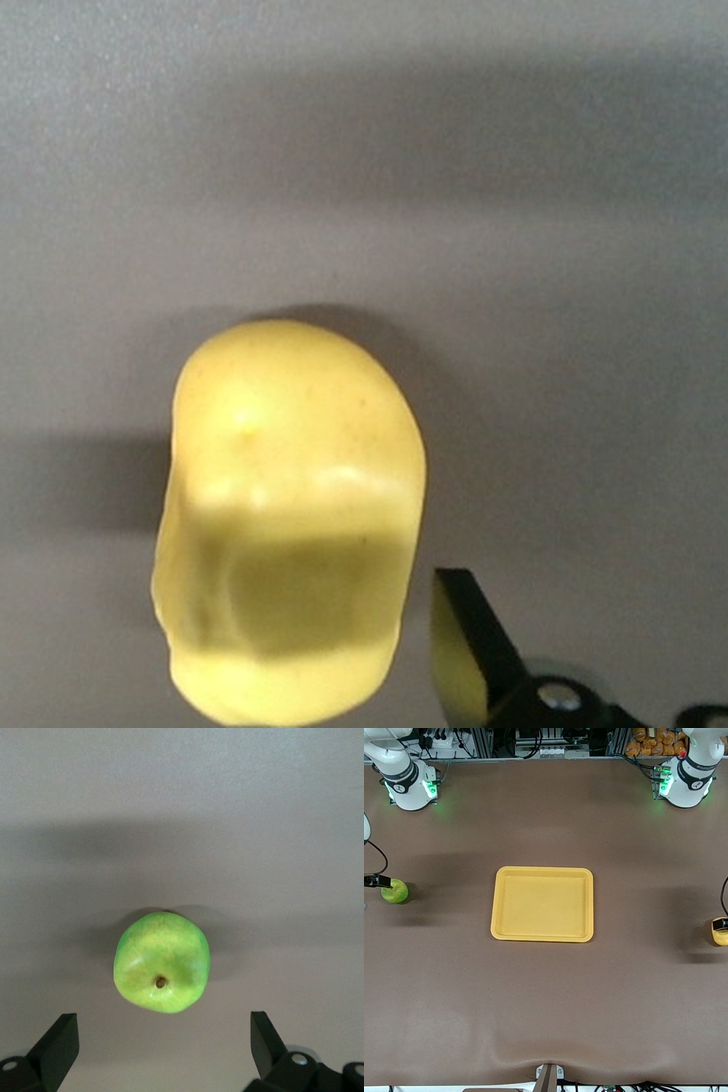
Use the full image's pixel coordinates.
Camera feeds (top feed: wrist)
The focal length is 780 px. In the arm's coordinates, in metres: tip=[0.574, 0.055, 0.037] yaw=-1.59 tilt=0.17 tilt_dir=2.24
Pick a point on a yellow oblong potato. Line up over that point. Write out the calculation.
Yellow oblong potato: pixel (288, 519)
Where the gripper would land: (204, 620)
Error right in the picture ≈ 0.019 m
Error up in the picture ≈ 0.030 m
Picture right, in the arm's axes = (cos(yaw), sin(yaw)) = (cos(-1.59), sin(-1.59)) = (-0.019, -1.000)
Picture up, in the arm's axes = (-sin(yaw), cos(yaw)) = (1.000, -0.019)
Move = error right · picture right + error up · picture up = 0.019 · (-0.019, -1.000) + 0.030 · (1.000, -0.019) = (0.030, -0.020) m
Target = tip + move = (0.574, 0.055) + (0.030, -0.020) = (0.604, 0.035) m
Distance to move = √(0.030² + (-0.020)²) = 0.036 m
Lined up before the move (within 0.02 m)? 0.036 ≥ 0.02, so no
